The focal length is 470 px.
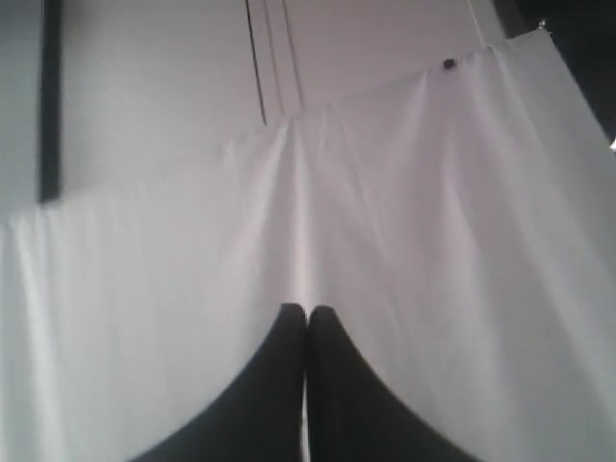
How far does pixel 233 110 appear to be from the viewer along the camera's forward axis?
0.53 m

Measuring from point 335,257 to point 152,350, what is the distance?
179 mm

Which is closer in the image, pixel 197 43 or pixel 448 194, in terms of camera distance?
pixel 448 194

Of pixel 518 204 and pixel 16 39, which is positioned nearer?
pixel 518 204

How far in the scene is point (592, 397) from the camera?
337 mm

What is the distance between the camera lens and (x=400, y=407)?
6.7cm

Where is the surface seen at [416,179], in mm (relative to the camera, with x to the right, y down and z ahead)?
(98, -26, 427)

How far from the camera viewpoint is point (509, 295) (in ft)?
1.23

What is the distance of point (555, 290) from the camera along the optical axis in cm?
36.9

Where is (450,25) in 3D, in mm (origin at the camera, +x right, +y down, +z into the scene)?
(157, -200, 523)

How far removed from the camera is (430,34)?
1.719 feet

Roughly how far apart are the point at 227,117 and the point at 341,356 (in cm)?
47.4

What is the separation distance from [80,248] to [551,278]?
1.400 feet

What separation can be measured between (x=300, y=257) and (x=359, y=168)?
101 mm

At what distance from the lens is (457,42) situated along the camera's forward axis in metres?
0.51

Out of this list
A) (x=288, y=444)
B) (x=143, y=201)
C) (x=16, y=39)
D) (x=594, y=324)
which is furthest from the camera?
(x=16, y=39)

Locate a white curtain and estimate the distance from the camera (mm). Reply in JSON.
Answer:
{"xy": [404, 240], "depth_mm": 406}

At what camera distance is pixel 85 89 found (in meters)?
0.58
